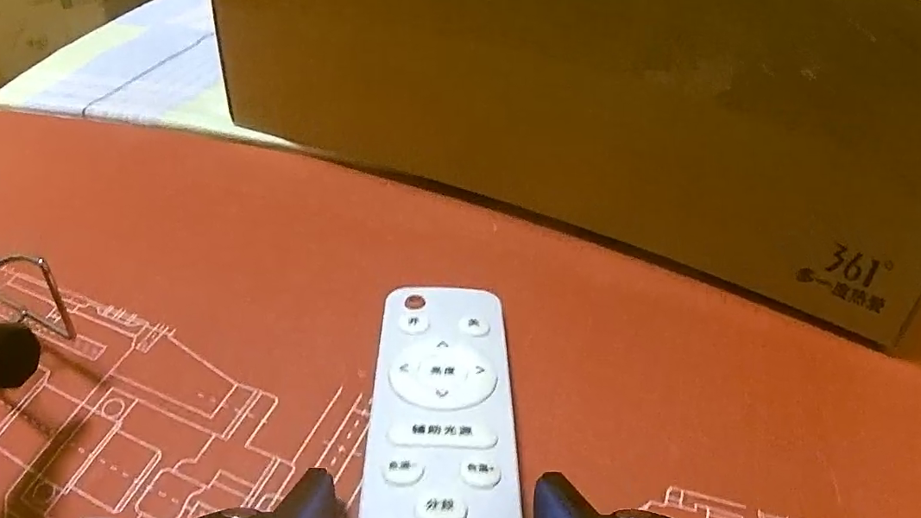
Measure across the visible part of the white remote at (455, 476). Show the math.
Real size ≈ 3.5 cm
Endpoints: (362, 476), (518, 476)
Size in pixels = 518 - 362 = 156 px
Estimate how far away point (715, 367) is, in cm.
20.5
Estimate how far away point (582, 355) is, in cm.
20.9
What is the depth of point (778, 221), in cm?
20.3
